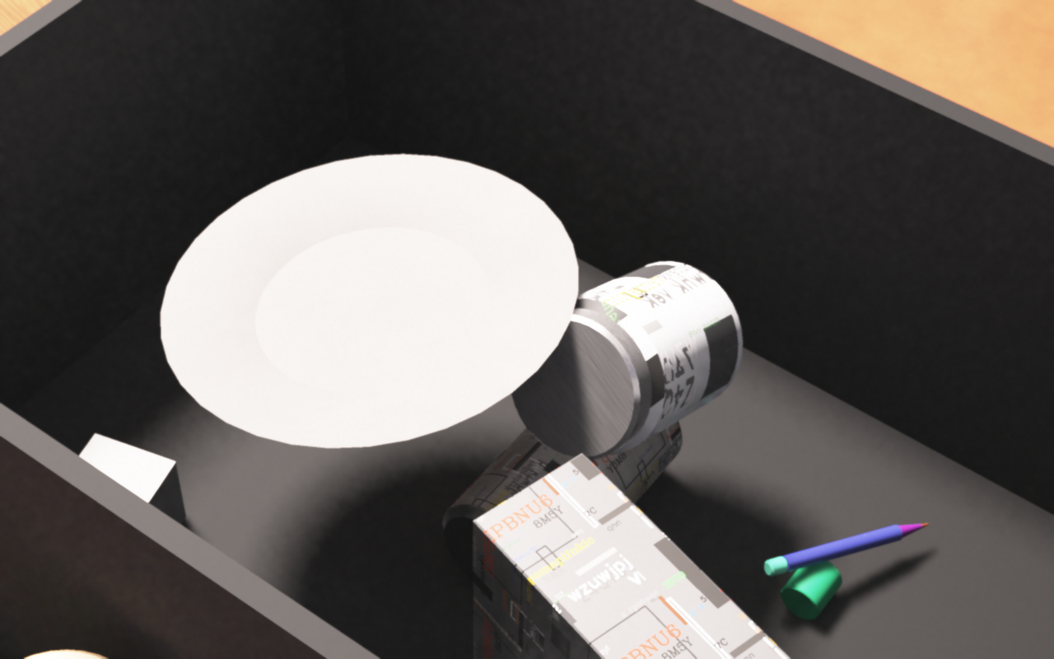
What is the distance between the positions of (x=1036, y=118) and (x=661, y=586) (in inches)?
72.98

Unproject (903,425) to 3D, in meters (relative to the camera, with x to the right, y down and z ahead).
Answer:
(0.202, 0.051, 1.015)

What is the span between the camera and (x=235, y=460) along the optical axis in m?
0.999

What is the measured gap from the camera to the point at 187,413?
101.9 cm

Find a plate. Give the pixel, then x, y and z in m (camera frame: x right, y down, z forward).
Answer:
(369,301), at (-0.073, -0.013, 0.876)

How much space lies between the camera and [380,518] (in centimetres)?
97.5

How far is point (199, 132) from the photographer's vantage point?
1.038 metres

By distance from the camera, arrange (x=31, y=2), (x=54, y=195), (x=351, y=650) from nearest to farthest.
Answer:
(x=351, y=650)
(x=54, y=195)
(x=31, y=2)

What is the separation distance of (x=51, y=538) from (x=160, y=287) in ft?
1.080

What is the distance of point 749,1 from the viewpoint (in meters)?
2.628

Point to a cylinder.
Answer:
(811, 589)

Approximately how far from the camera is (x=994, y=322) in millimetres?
926

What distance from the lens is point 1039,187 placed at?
856 mm

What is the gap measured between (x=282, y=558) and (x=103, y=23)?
11.01 inches

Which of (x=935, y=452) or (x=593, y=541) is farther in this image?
(x=935, y=452)

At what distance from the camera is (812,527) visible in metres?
0.977

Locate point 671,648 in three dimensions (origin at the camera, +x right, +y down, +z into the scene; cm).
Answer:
(5.7, 12.6, 74.8)

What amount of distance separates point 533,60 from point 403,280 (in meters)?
0.191

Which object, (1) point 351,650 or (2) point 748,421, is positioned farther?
(2) point 748,421
